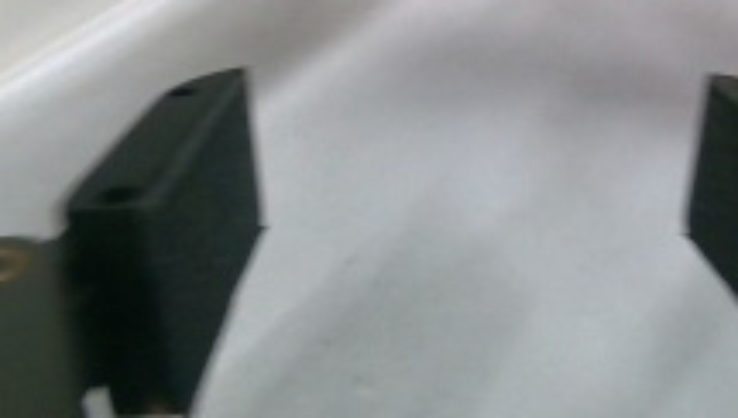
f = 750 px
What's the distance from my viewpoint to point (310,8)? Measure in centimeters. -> about 16.5 cm
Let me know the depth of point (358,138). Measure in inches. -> about 5.9 in
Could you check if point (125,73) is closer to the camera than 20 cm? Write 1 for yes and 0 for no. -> 1
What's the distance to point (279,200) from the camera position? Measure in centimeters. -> about 14.6 cm
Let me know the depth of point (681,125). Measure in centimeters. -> about 14.7 cm
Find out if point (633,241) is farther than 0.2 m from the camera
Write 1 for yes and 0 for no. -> 0
